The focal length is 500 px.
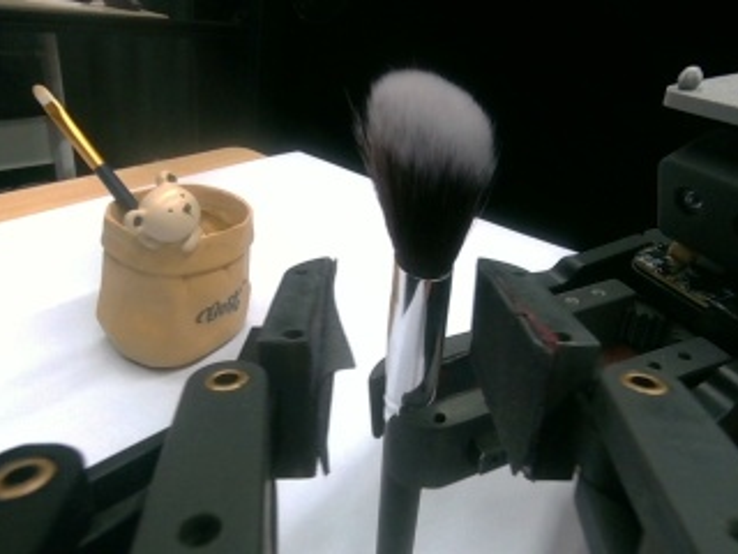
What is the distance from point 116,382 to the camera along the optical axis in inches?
10.14

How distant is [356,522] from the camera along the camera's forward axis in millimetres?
214

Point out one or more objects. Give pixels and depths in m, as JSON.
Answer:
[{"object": "thin gold-handled brush", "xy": [79, 139], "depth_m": 0.243}]

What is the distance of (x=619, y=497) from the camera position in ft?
0.218

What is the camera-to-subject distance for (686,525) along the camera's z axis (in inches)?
1.86

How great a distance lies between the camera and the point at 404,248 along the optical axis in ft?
0.275

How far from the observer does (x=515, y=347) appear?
8.4cm

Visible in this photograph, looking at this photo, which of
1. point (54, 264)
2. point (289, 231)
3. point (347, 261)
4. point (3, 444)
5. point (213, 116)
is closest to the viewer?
point (3, 444)

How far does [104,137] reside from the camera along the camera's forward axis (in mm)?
1723

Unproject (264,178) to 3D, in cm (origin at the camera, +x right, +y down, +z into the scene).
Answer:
(-11.4, -10.6, 54.0)

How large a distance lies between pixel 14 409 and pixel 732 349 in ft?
0.948

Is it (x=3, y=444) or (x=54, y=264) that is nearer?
(x=3, y=444)

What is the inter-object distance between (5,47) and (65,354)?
5.165 feet

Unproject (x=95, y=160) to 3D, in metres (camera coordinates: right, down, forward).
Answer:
(-0.137, -0.058, 0.246)

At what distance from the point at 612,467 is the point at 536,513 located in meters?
0.193

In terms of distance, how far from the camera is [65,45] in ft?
5.020

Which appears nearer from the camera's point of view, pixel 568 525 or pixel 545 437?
pixel 545 437

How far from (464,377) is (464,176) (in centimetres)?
9.2
